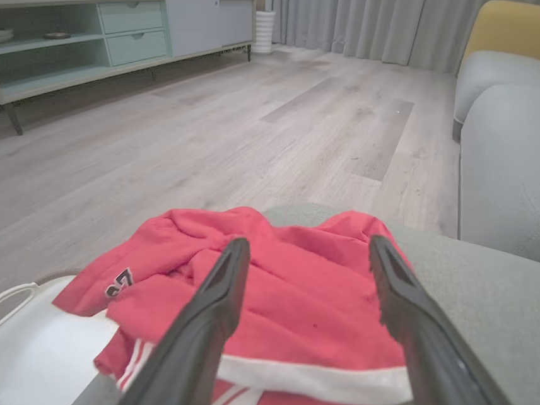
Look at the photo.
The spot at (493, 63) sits 1639 millimetres from the camera.
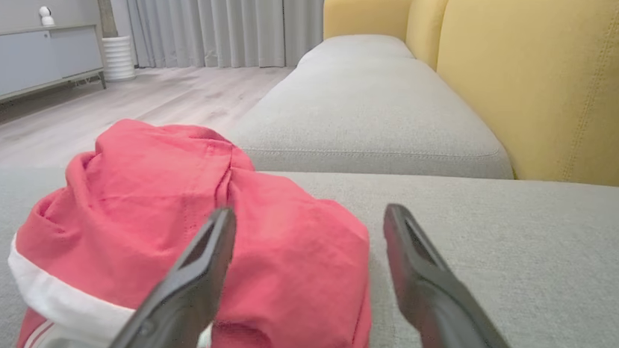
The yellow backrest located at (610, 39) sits 494 millimetres from the camera.
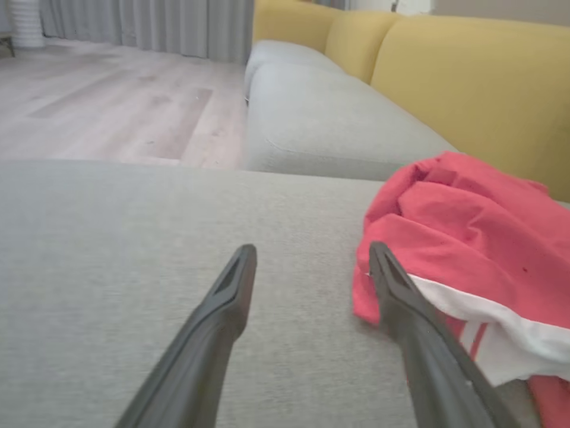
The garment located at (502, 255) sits 167 millimetres from the camera.
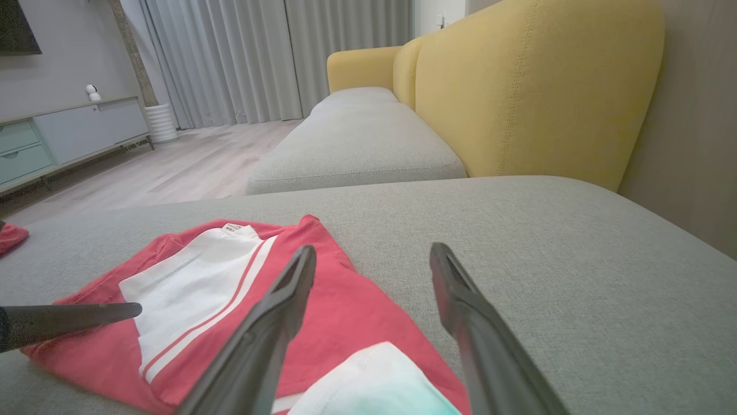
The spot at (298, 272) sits 92 millimetres from the camera.
